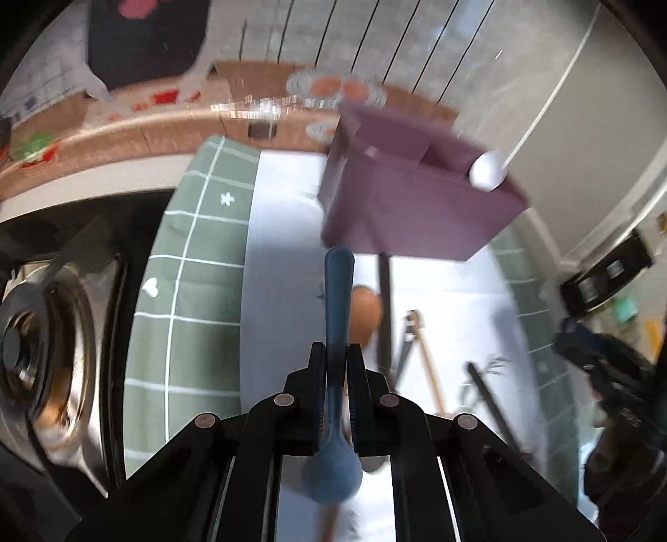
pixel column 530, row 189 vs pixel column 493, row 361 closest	Pixel column 493, row 361.
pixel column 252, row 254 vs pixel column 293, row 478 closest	Pixel column 293, row 478.
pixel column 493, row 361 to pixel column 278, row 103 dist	35.8 cm.
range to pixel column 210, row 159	22.5 cm.
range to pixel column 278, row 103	23.3 cm.
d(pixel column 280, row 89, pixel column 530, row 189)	39.0 cm.
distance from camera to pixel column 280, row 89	21.8 cm.
